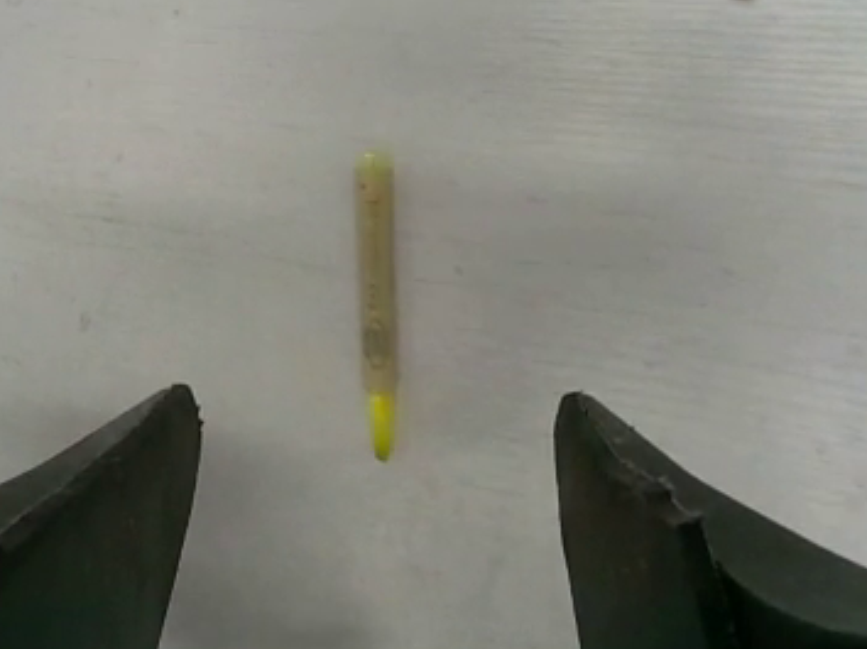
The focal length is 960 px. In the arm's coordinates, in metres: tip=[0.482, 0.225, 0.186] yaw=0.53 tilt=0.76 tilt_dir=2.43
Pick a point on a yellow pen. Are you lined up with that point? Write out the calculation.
Yellow pen: pixel (373, 177)
Going straight down, the gripper lands at: (550, 275)
Error right in the image ≈ -0.058 m
Error up in the image ≈ 0.030 m
Image right, in the arm's axes = (cos(yaw), sin(yaw)) = (cos(0.53), sin(0.53)) = (0.863, 0.506)
Image up, in the arm's axes = (-sin(yaw), cos(yaw)) = (-0.506, 0.863)
Move = error right · image right + error up · image up = -0.058 · (0.863, 0.506) + 0.030 · (-0.506, 0.863) = (-0.065, -0.003) m
Target = tip + move = (0.482, 0.225) + (-0.065, -0.003) = (0.417, 0.222) m
Length of the move = √((-0.065)² + (-0.003)²) = 0.065 m
Lined up (within 0.02 m)? 0.065 ≥ 0.02, so no
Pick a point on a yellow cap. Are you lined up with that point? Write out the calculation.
Yellow cap: pixel (383, 410)
Going straight down, the gripper lands at: (550, 275)
Error right in the image ≈ -0.055 m
Error up in the image ≈ -0.048 m
Image right, in the arm's axes = (cos(yaw), sin(yaw)) = (cos(0.53), sin(0.53)) = (0.863, 0.506)
Image up, in the arm's axes = (-sin(yaw), cos(yaw)) = (-0.506, 0.863)
Move = error right · image right + error up · image up = -0.055 · (0.863, 0.506) + (-0.048) · (-0.506, 0.863) = (-0.023, -0.069) m
Target = tip + move = (0.482, 0.225) + (-0.023, -0.069) = (0.459, 0.156) m
Length of the move = √((-0.023)² + (-0.069)²) = 0.073 m
Lined up (within 0.02 m)? 0.073 ≥ 0.02, so no
